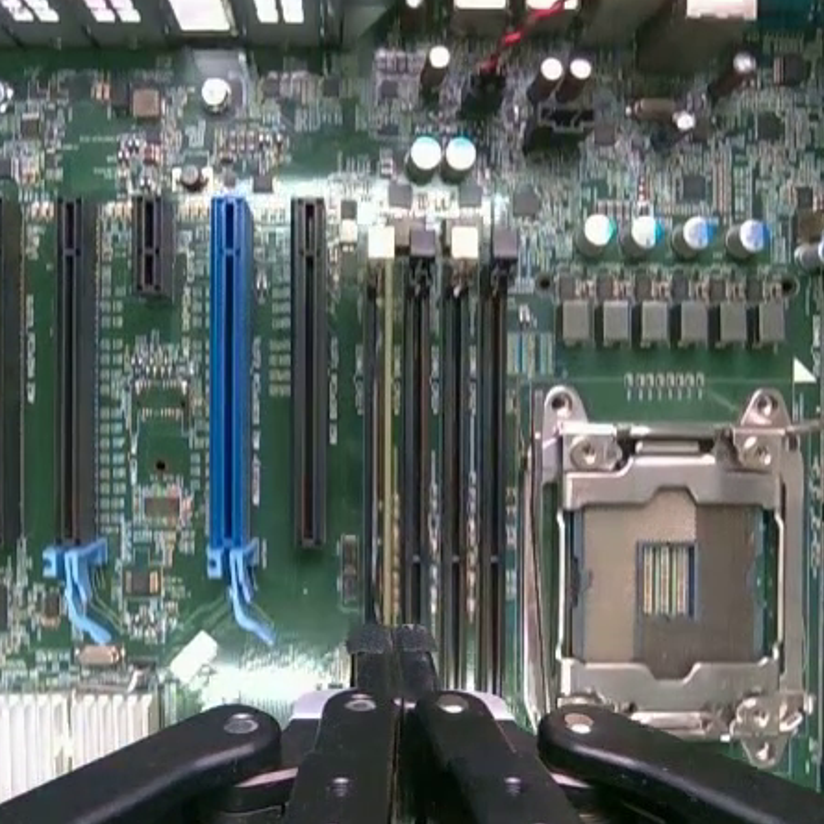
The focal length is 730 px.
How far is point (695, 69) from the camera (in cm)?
19.3
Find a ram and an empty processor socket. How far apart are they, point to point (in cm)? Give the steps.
Ram: at (389, 445), depth: about 19.3 cm
Empty processor socket: at (667, 574), depth: about 19.4 cm
Difference in the image plane: about 8.2 cm
Depth difference = 19.4 - 19.3 = 0.1 cm
Total distance = sqrt(difference in the image plane^2 + depth difference^2) = sqrt(8.2^2 + 0.1^2) = 8.2 cm
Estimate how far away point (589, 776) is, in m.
0.095
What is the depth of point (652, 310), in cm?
19.0
